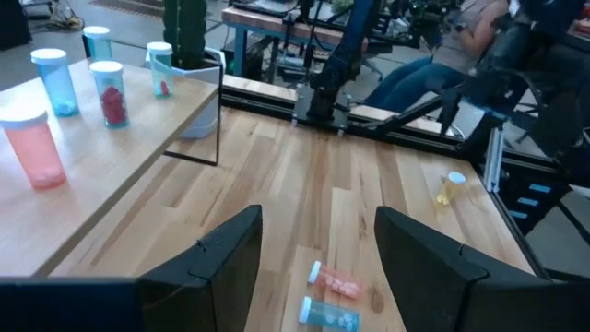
Viewed upside down, would the pink bottle at column 23, row 124 look lower in the photo than the white cap at column 52, row 56? -> No.
If the gripper was sweeping rightward in the camera view to line up with the pink bottle at column 23, row 124 and stopped now, which describes its error, overshot or stopped short? -> Overshot.
To spot the white cap at column 52, row 56 near the end of an edge-to-edge sweep of the photo, should the sweep begin at the right or left edge? -> Right.
In the camera's view, which direction should the gripper travel to get farther from the white cap at column 52, row 56, right or left? -> Right.
